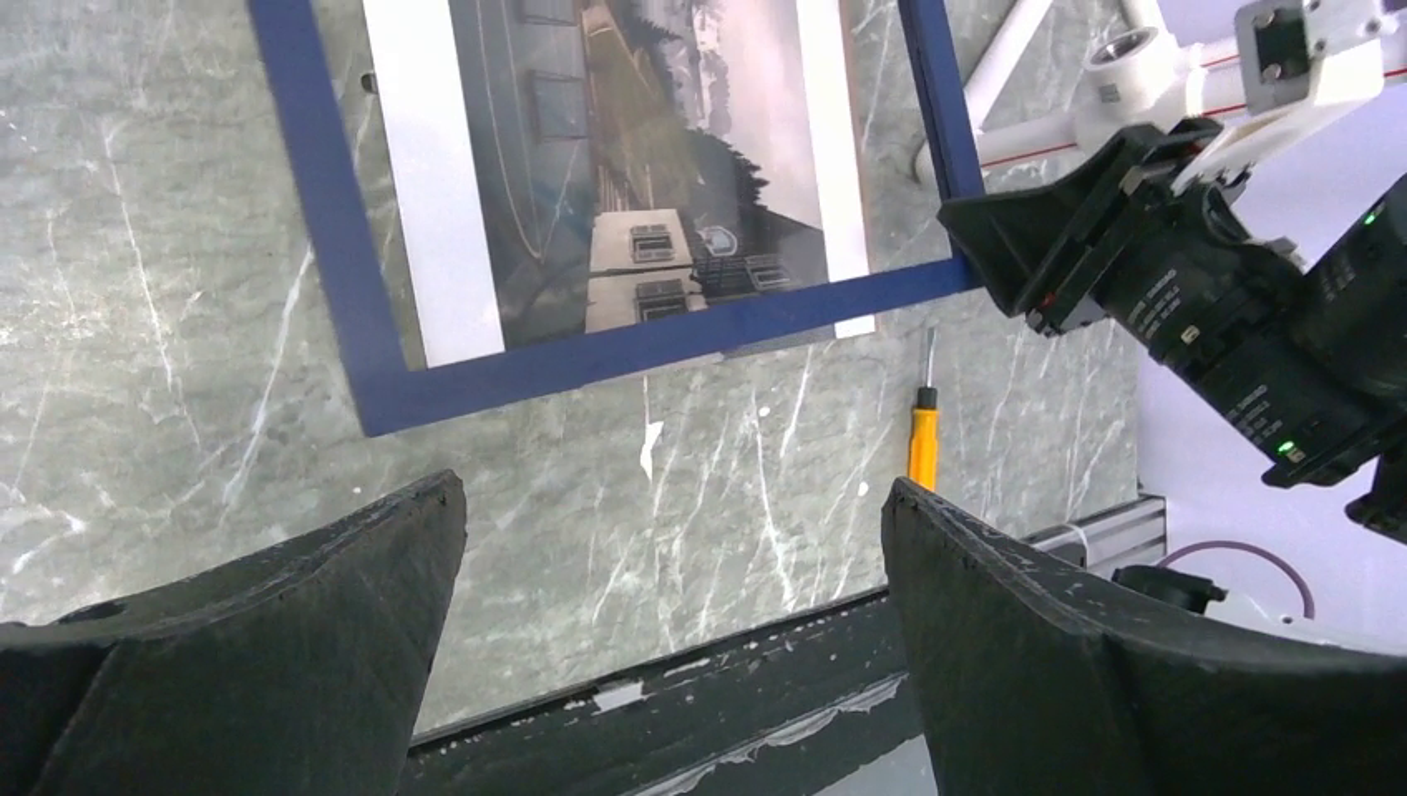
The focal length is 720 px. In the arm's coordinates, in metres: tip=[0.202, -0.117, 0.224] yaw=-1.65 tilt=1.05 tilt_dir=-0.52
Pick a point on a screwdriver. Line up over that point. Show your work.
Screwdriver: at (925, 405)
Spot straight below the gripper: (405, 445)
Error right in the image ≈ 0.354 m
Error up in the image ≈ 0.023 m
Image right, in the arm's axes = (cos(yaw), sin(yaw)) = (cos(-1.65), sin(-1.65)) = (-0.079, -0.997)
Image up, in the arm's axes = (-sin(yaw), cos(yaw)) = (0.997, -0.079)
Move = error right · image right + error up · image up = 0.354 · (-0.079, -0.997) + 0.023 · (0.997, -0.079) = (-0.005, -0.355) m
Goal = tip + move = (0.202, -0.117) + (-0.005, -0.355) = (0.197, -0.472) m
Length of the move = √((-0.005)² + (-0.355)²) = 0.355 m
Lined up already (within 0.02 m)? 0.355 ≥ 0.02, so no
